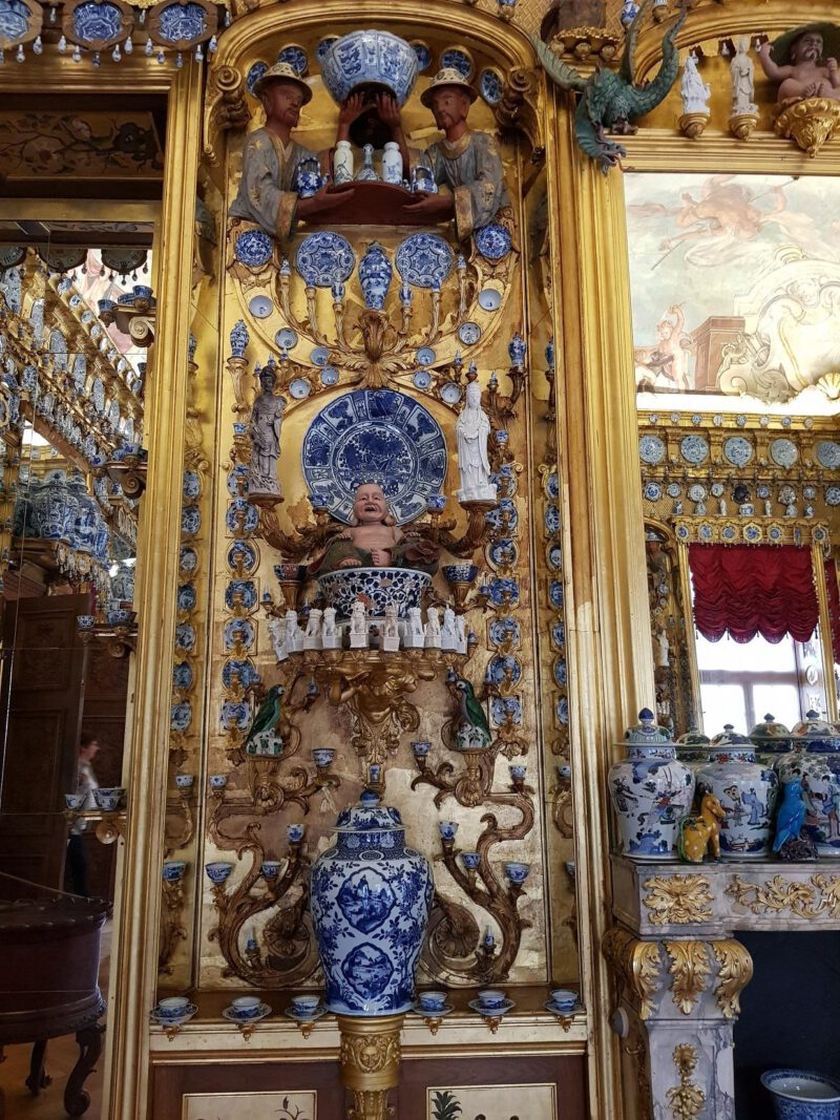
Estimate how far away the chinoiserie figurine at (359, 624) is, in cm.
255.5
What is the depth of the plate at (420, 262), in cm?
300.7
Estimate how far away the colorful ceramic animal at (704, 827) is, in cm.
222.8
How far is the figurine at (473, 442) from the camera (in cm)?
250.4
